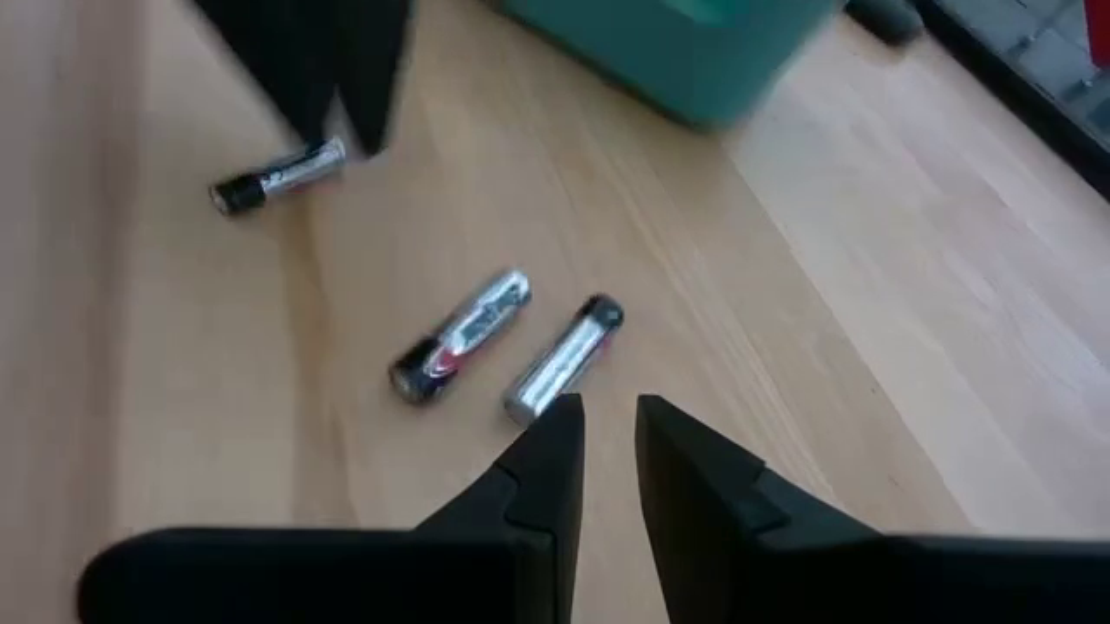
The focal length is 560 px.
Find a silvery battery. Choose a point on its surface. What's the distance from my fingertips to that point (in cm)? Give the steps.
Where the fingertips would meet: at (613, 411), depth: about 10.9 cm
Silvery battery: at (240, 193), depth: about 17.1 cm
Forward = object depth - fingertip depth = 17.1 - 10.9 = 6.2 cm
Right of the fingertips: about -10.9 cm
Down from the fingertips: about -5.6 cm
Distance = sqrt(forward^2 + right^2 + down^2) = sqrt(6.2^2 + (-10.9)^2 + (-5.6)^2) = 13.7 cm
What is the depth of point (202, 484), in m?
0.128
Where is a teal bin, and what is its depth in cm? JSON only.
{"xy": [699, 52], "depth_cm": 23.7}
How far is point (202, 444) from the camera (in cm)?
13.3
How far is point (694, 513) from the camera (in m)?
0.073
